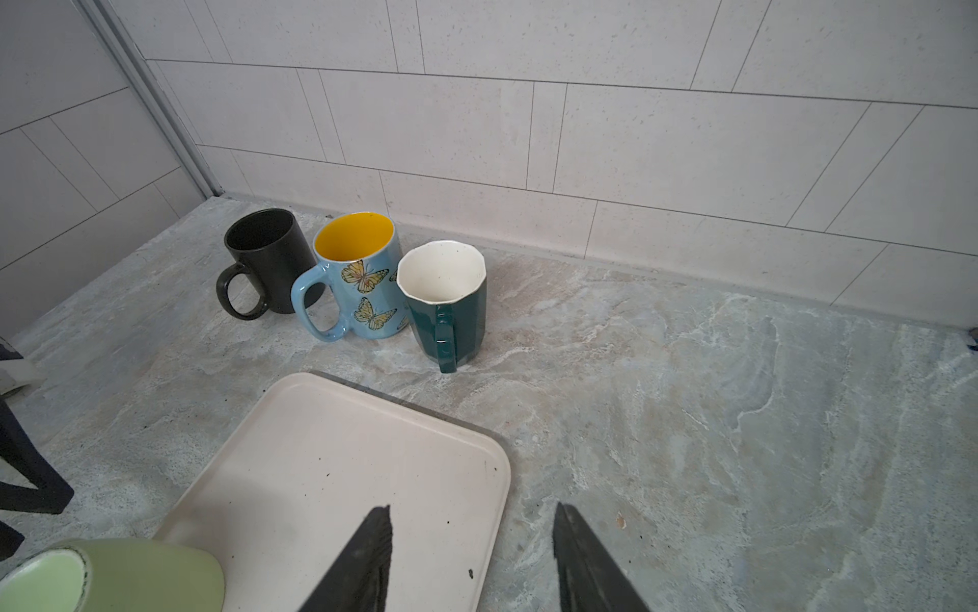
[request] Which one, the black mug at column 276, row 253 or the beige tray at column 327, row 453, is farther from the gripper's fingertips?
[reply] The black mug.
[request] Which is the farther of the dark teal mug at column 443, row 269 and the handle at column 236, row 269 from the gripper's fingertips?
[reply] The handle.
